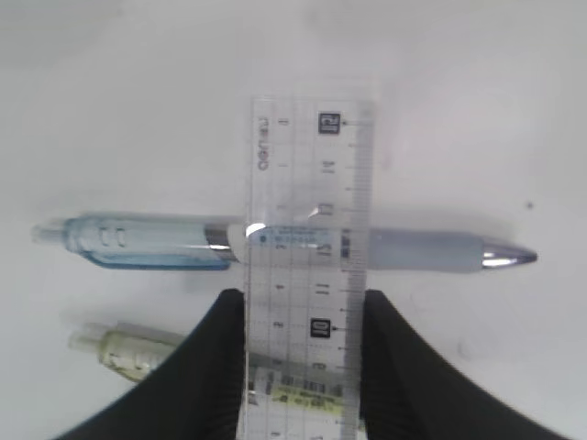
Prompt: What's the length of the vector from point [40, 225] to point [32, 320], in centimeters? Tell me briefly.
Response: The Euclidean distance from point [40, 225] to point [32, 320] measures 3.3 cm.

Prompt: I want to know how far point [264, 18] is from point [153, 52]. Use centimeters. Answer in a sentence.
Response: Measured in 3D, the distance from point [264, 18] to point [153, 52] is 3.4 cm.

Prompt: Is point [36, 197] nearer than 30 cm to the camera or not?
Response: yes

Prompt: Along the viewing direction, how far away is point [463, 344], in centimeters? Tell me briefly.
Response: In camera coordinates, point [463, 344] has a depth of 14.3 cm.

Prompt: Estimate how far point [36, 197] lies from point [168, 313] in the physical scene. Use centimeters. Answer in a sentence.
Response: In the real scene, point [168, 313] and point [36, 197] are separated by 5.5 cm, point to point.

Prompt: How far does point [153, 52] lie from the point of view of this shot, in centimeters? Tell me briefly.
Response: The distance between the lens and point [153, 52] is 13.2 cm.

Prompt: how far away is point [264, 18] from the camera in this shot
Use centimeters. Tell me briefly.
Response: The photo places point [264, 18] at a depth of 12.8 cm.

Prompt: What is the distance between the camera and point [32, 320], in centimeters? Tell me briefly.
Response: Along the camera's viewing axis, point [32, 320] is 15.2 cm out.

